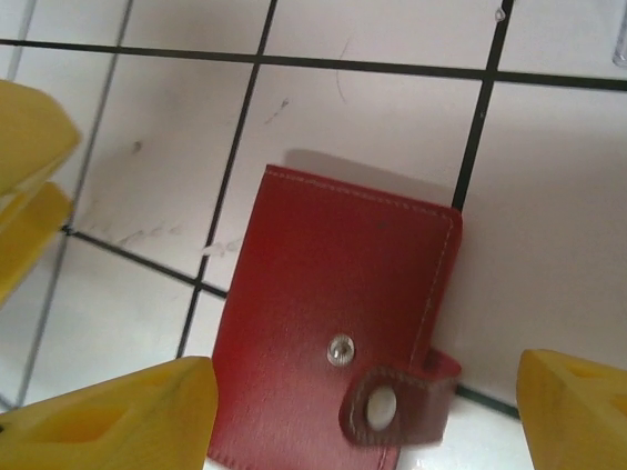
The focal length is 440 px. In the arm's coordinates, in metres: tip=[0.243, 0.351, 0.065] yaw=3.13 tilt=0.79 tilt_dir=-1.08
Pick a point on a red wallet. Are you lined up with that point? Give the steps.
Red wallet: pixel (333, 311)
Where the gripper would land if lowered straight down: (400, 365)
Error right in the image ≈ -0.029 m
Error up in the image ≈ 0.014 m
Image right, in the arm's axes = (cos(yaw), sin(yaw)) = (cos(3.13), sin(3.13)) = (-1.000, 0.012)
Image up, in the arm's axes = (-sin(yaw), cos(yaw)) = (-0.012, -1.000)
Move = error right × image right + error up × image up = -0.029 × (-1.000, 0.012) + 0.014 × (-0.012, -1.000) = (0.029, -0.014) m
Goal = tip + move = (0.243, 0.351) + (0.029, -0.014) = (0.272, 0.337) m
Distance to move = √(0.029² + (-0.014)²) = 0.032 m
Lined up (within 0.02 m)? 0.032 ≥ 0.02, so no
